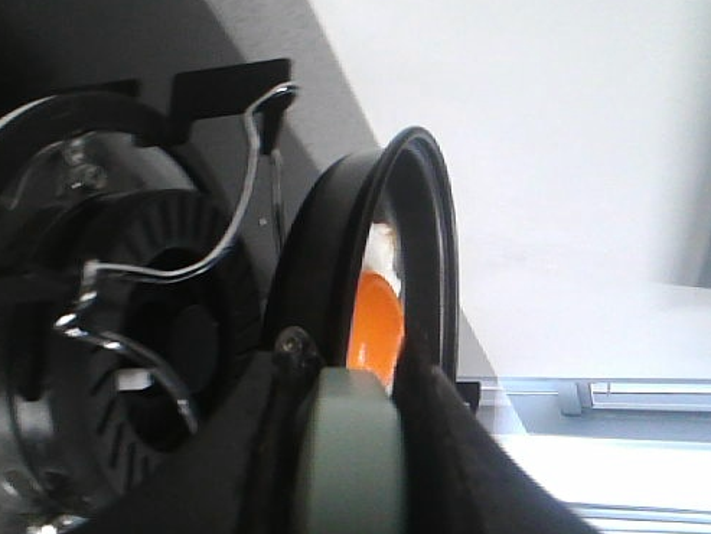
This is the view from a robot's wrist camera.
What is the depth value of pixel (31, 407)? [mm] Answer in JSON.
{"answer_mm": 202}

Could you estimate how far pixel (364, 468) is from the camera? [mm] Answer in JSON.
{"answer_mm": 97}

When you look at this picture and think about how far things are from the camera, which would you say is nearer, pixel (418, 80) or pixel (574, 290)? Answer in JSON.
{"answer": "pixel (418, 80)"}

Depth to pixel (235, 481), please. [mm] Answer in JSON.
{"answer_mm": 79}

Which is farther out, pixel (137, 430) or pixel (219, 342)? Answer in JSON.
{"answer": "pixel (219, 342)"}

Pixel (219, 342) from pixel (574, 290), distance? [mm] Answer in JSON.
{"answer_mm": 669}

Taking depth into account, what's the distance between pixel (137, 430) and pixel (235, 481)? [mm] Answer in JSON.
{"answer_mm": 158}

